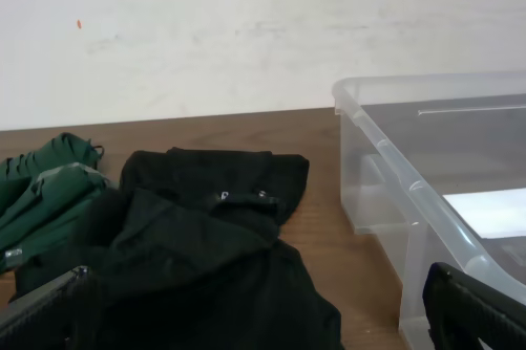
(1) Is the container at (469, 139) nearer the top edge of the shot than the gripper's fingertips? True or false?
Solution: True.
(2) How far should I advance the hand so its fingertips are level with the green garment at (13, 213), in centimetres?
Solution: 18.8cm.
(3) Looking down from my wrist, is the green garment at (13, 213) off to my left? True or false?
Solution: true
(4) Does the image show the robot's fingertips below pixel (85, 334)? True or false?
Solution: False.
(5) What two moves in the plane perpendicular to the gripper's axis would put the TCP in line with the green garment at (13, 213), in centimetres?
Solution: Left 22.3cm, down 10.8cm.
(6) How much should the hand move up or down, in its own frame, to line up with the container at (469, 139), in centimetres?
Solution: Down 7.3cm.
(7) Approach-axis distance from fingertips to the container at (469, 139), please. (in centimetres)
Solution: 28.3cm.
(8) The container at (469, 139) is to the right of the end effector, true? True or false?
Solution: true
